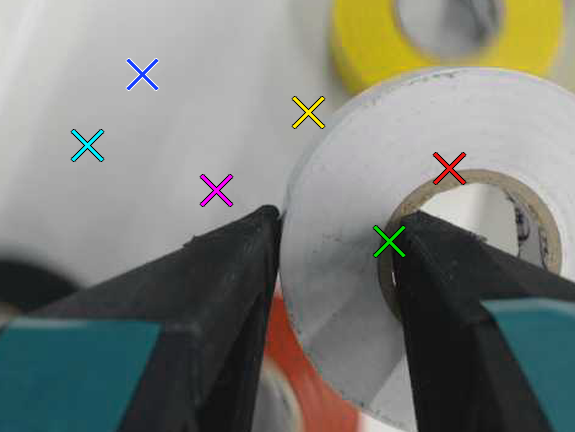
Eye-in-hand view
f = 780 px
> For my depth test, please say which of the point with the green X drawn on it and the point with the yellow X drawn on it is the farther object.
The point with the yellow X drawn on it is further.
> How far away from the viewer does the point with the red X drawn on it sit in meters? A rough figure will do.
Its depth is about 0.13 metres.
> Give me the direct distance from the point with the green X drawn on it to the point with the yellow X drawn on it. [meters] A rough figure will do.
Around 0.13 metres, point to point.
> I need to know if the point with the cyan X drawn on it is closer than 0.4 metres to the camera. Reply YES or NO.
YES
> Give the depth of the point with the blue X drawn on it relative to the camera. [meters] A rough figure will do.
It's roughly 0.26 metres from the lens.
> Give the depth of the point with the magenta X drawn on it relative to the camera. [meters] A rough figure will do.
It's about 0.25 metres away.
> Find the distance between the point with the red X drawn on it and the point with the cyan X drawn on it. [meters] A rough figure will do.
Estimated: 0.15 metres.
